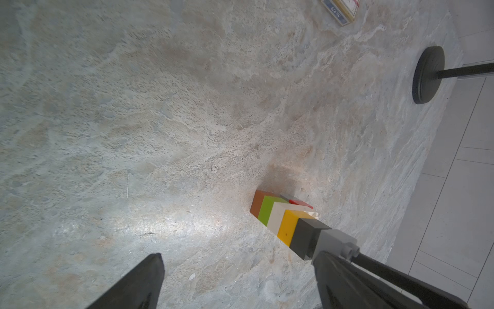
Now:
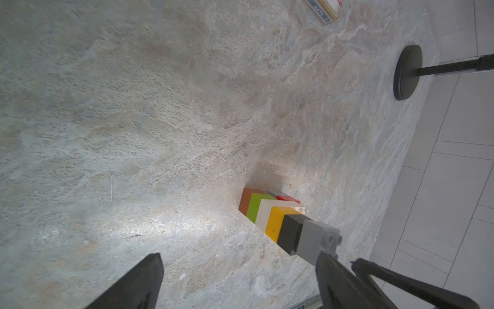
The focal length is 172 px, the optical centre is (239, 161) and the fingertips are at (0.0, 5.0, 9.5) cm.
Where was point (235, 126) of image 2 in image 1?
[248, 128]
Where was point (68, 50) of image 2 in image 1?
[93, 53]
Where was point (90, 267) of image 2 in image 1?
[105, 262]
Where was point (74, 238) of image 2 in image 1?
[91, 233]
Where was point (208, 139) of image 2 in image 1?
[221, 140]
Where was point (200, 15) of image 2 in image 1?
[216, 18]
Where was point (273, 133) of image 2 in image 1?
[286, 135]
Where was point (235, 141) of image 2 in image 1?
[247, 143]
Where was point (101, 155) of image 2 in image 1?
[119, 154]
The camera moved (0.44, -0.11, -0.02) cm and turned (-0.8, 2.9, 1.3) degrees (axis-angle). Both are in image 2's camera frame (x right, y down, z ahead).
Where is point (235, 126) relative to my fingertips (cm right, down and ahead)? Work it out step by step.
In image 1: (248, 128)
Lens distortion: small
With the camera's turn undone = (248, 128) rotated by (0.8, -2.9, -1.3) degrees = (239, 125)
Disparity in x = 239 - 235 = 4 px, too small to triangulate
Estimated depth ≈ 20.5 cm
Right of the camera ≈ -0.6 cm
Down from the camera ≈ -4.0 cm
From the fingertips = (right, down, depth) - fingertips = (-0.6, -4.0, 20.5) - (0.0, 5.0, 9.5) = (-0.6, -9.0, 11.0) cm
Is that point where the fingertips would close? no
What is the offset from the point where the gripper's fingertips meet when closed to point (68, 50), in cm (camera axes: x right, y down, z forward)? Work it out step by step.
In image 1: (93, 53)
Lens distortion: small
With the camera's turn undone = (93, 53) rotated by (0.8, -2.9, -1.3) degrees = (73, 48)
Disparity in x = 73 - 68 = 5 px, too small to triangulate
Estimated depth ≈ 12.1 cm
Right of the camera ≈ -12.0 cm
Down from the camera ≈ -7.4 cm
From the fingertips = (right, down, depth) - fingertips = (-12.0, -7.4, 12.1) - (0.0, 5.0, 9.5) = (-12.0, -12.4, 2.6) cm
Is that point where the fingertips would close? no
